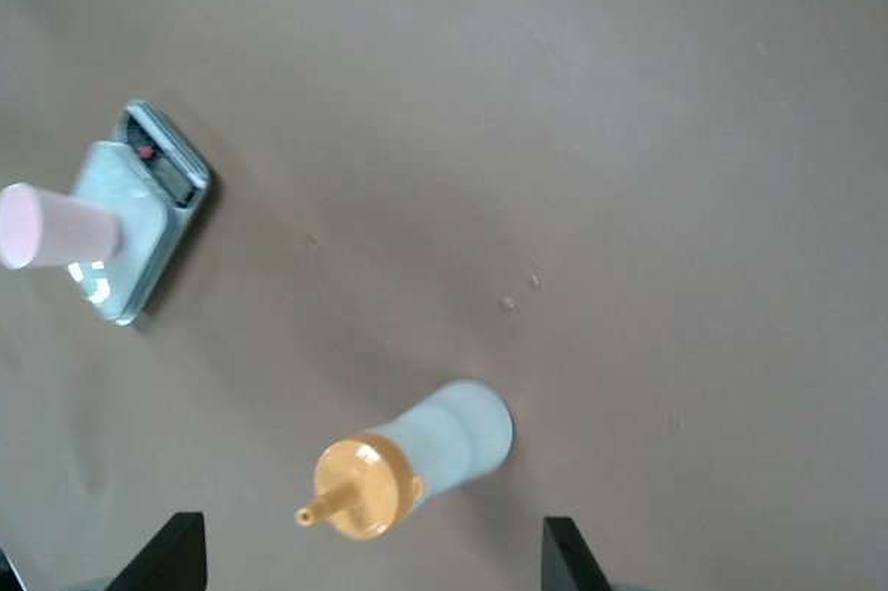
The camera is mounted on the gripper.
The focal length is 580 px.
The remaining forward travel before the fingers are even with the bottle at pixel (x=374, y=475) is thirteen centimetres.
